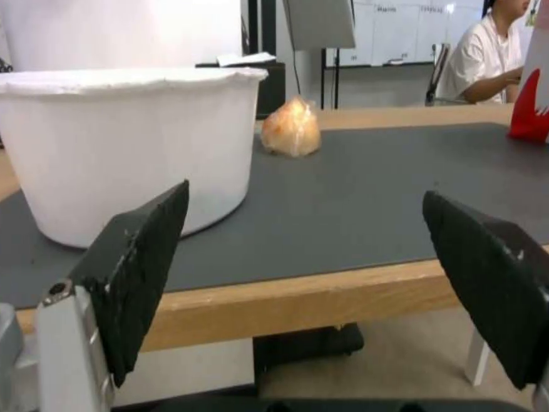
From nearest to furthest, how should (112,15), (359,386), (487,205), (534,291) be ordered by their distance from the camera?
(534,291)
(487,205)
(112,15)
(359,386)

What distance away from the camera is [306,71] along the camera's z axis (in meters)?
2.893

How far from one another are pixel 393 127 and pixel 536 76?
0.235 meters

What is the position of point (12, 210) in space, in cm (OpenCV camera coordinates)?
(-26.9, 0.3, 31.5)

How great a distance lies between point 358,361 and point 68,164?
120.4 cm

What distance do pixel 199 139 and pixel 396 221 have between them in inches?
7.46

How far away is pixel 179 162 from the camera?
0.756ft

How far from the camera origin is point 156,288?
0.345ft

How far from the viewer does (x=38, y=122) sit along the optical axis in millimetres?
204

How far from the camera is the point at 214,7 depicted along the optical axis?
75.2 centimetres

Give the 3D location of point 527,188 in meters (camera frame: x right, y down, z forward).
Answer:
(0.298, -0.015, 0.349)

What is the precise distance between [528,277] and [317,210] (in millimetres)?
234

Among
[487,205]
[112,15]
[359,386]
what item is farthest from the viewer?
[359,386]

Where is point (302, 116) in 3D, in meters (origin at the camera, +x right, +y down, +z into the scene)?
(0.041, -0.097, 0.438)

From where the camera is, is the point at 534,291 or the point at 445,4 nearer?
the point at 534,291

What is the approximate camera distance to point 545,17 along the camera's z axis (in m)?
0.442

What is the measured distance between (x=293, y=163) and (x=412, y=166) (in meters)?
0.167

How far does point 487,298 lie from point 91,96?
221 mm

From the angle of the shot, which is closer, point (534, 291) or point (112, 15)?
point (534, 291)

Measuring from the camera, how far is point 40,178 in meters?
0.223

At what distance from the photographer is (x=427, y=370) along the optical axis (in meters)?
1.165

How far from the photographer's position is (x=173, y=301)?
0.211 m
